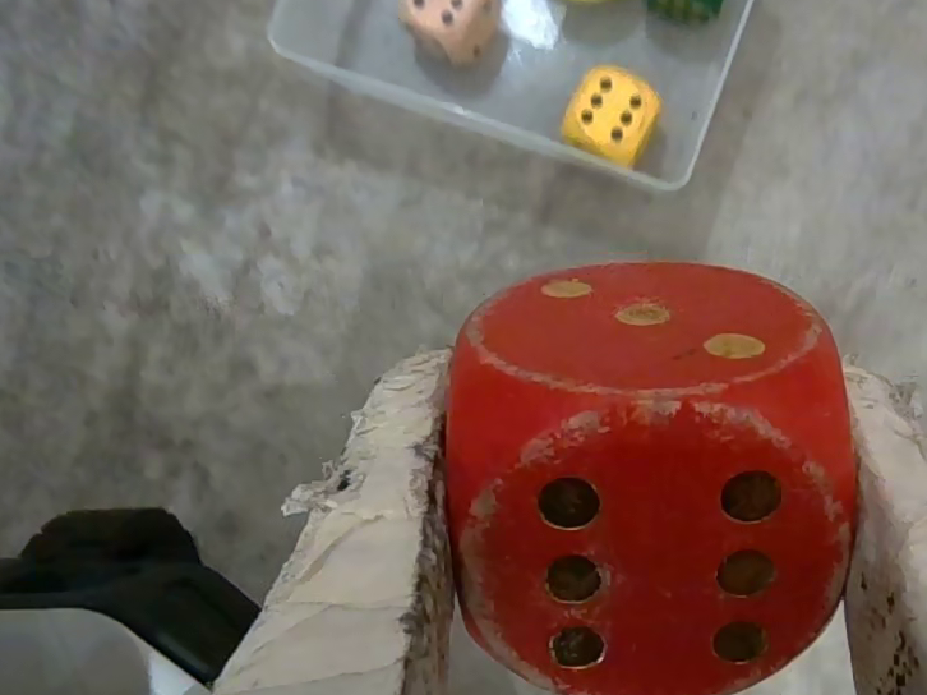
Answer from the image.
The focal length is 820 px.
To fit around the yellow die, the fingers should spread 5.2 cm.
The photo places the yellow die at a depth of 48.8 cm.
